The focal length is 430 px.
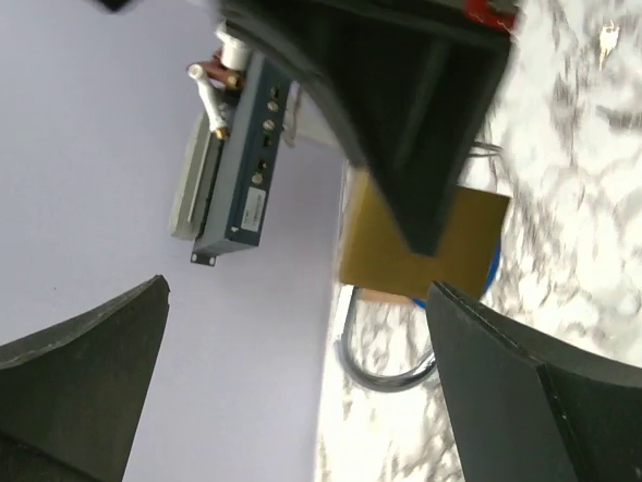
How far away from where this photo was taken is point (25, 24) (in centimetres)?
71.0

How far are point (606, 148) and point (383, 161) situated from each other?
0.425 m

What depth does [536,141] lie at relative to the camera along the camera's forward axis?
54.2cm

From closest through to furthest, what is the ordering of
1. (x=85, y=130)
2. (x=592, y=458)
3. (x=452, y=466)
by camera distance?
(x=592, y=458)
(x=452, y=466)
(x=85, y=130)

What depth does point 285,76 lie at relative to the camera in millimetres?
530

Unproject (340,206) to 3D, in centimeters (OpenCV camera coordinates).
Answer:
(4.3, -7.6, 95.2)

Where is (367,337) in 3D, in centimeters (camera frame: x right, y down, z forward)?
(8.2, 16.9, 75.2)

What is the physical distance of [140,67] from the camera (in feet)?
2.589

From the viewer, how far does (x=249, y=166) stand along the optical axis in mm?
502

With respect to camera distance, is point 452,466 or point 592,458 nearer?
point 592,458

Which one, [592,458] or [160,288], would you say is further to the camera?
[160,288]

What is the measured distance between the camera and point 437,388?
0.590 m

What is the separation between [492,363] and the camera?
98mm

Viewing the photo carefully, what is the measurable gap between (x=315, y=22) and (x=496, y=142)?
53.4 centimetres

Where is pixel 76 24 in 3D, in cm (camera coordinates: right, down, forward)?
(-43.8, -38.8, 74.9)

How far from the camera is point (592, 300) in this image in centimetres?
43.9

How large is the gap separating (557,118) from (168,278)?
0.635 meters

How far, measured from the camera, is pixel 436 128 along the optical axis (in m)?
0.155

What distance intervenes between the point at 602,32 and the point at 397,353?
0.505 meters

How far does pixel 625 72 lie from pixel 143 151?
0.717 m

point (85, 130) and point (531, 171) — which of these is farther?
point (85, 130)

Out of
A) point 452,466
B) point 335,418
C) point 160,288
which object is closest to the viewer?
point 160,288

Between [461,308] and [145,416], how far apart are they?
27.49 inches
